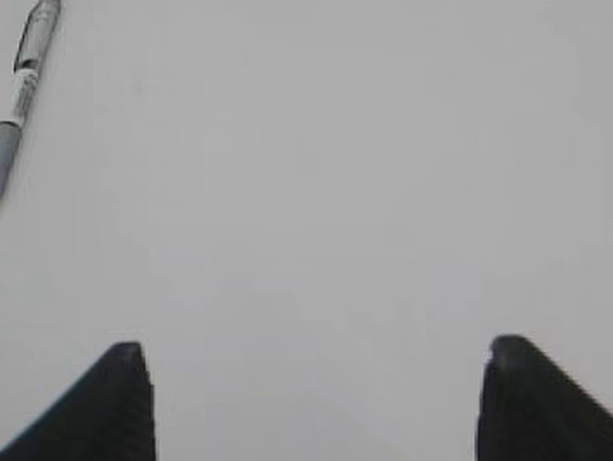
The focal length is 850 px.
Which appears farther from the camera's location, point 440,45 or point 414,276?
point 440,45

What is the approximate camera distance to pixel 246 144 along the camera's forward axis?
42.9cm

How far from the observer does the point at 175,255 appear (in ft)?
1.340

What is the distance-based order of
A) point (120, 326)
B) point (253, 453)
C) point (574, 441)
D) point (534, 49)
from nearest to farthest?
point (574, 441) → point (253, 453) → point (120, 326) → point (534, 49)

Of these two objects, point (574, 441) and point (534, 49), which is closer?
point (574, 441)

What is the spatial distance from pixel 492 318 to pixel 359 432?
0.077m

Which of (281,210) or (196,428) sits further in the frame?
(281,210)

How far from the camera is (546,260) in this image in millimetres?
388

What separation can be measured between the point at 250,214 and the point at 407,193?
0.253 ft

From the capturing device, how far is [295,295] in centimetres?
39.4

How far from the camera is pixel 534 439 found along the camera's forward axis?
0.096 metres

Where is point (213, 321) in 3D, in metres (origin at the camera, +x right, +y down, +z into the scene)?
(-0.043, 0.042, 0.393)

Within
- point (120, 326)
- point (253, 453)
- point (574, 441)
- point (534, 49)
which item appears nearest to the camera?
point (574, 441)

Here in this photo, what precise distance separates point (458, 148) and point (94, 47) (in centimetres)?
20.6

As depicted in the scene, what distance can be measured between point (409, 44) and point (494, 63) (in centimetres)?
4.5

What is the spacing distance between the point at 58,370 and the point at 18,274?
5.4cm

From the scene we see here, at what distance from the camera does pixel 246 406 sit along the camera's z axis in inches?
14.82

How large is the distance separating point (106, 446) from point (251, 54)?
375 millimetres

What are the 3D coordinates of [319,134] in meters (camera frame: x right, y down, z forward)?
(0.007, -0.049, 0.428)

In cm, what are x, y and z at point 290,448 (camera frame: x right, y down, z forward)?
(-0.7, 9.2, 36.8)

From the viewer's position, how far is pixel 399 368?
0.376 m

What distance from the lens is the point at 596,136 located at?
0.411 metres

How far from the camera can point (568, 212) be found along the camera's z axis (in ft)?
1.299
